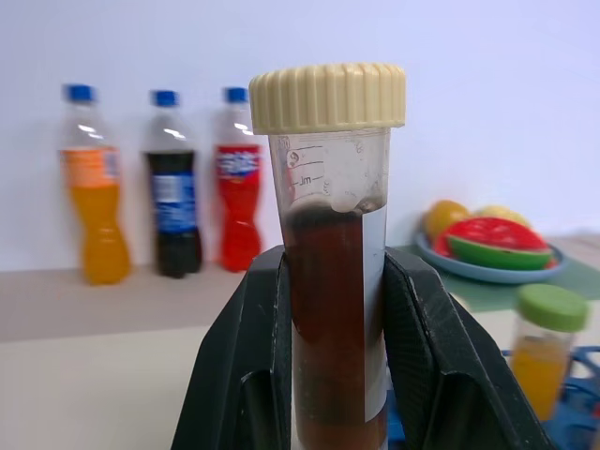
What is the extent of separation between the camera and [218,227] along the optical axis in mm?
535

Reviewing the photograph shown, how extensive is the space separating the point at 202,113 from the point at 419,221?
1.248 feet

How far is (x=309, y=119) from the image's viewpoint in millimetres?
72

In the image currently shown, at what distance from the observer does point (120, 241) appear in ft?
1.617

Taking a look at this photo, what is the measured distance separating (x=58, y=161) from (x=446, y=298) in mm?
551

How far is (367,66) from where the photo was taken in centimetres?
7.0

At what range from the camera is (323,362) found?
91 mm

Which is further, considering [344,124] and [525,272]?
[525,272]

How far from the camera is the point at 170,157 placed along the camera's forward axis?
46.5 cm

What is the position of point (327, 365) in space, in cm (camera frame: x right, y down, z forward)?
(0.6, 3.4, 9.1)

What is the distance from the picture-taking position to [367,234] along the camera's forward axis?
0.267 ft

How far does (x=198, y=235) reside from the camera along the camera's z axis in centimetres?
51.5

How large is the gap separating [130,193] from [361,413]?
1.614ft

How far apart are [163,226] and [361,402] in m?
0.440

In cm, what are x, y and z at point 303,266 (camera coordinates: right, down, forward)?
(0.0, 0.9, 8.5)

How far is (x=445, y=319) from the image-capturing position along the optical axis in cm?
6.7

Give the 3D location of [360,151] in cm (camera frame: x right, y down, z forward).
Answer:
(1.2, -1.5, 7.6)

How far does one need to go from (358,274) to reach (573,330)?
0.553 feet

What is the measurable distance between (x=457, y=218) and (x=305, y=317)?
53.9 centimetres

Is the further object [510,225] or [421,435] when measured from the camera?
[510,225]

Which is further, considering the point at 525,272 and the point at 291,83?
the point at 525,272
